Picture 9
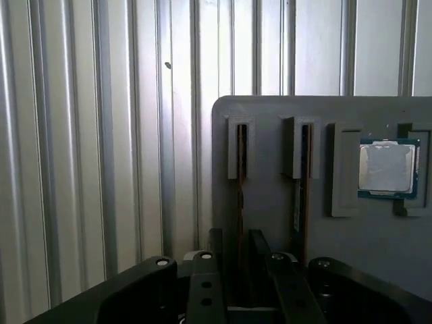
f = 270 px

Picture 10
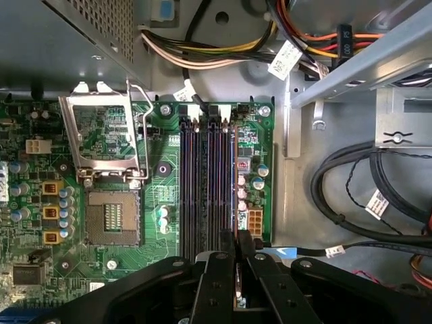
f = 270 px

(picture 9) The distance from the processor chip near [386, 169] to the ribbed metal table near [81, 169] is 19.3 cm.
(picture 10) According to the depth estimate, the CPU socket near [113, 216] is 19.7 cm from the camera.
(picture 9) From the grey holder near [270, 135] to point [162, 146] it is 6.9 cm.
